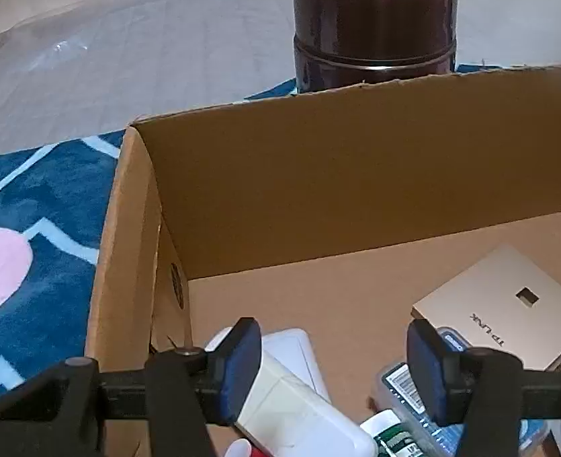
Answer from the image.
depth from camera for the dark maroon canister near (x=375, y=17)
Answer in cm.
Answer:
About 27.1 cm.
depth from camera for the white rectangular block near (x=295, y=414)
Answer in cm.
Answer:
About 22.7 cm.
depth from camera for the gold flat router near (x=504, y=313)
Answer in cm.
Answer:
About 27.9 cm.
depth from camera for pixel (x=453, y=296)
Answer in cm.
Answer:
About 29.4 cm.
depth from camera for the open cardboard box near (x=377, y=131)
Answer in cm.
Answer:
About 26.6 cm.
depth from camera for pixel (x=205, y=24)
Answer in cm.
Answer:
About 71.4 cm.
